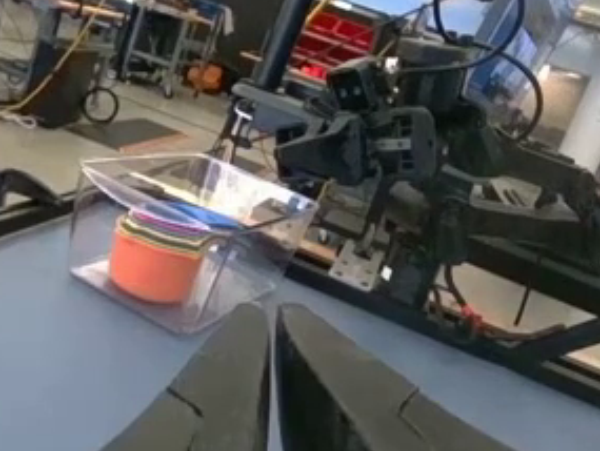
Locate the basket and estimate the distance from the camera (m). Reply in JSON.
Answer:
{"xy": [188, 232], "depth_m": 0.520}

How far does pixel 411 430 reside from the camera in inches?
2.64

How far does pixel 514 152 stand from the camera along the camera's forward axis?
0.789 meters

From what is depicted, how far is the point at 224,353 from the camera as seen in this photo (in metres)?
0.084

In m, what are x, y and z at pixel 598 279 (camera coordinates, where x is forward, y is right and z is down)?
(1.131, 0.460, 0.083)

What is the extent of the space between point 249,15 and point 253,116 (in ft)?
13.336

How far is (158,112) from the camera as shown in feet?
15.706

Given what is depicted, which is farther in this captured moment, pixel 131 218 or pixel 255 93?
pixel 255 93

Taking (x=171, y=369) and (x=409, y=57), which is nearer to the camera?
(x=171, y=369)

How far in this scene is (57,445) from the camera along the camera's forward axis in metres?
0.364

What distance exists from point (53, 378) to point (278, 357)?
0.372 metres

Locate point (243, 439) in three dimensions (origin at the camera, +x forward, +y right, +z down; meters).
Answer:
(0.063, -0.005, 0.020)

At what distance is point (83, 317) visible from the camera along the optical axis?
0.507 metres

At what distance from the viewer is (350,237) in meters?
0.815

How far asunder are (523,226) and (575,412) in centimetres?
21.7

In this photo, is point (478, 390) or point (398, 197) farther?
point (398, 197)

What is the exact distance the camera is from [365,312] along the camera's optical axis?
748 millimetres

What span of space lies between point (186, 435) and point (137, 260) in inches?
18.92
